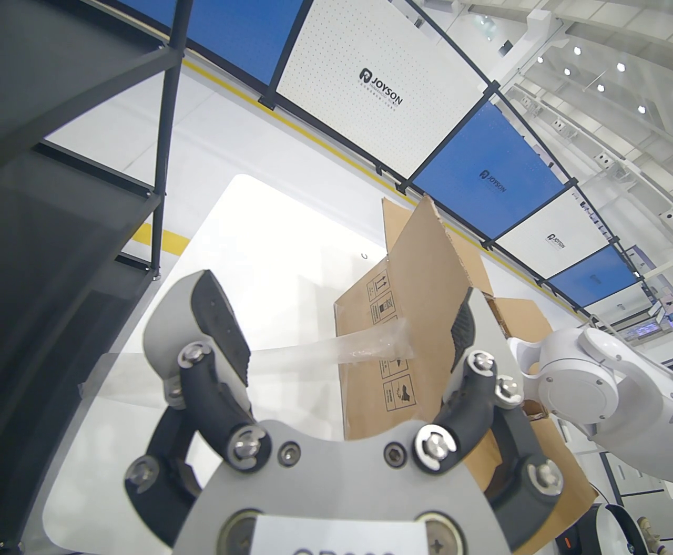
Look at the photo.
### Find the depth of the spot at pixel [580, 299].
149.1 in

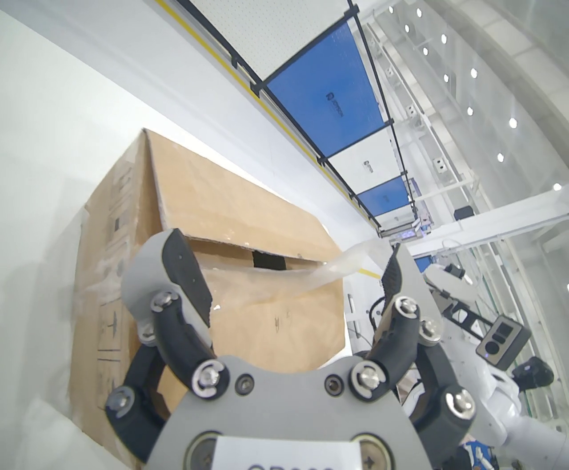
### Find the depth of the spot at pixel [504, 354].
9.6 in

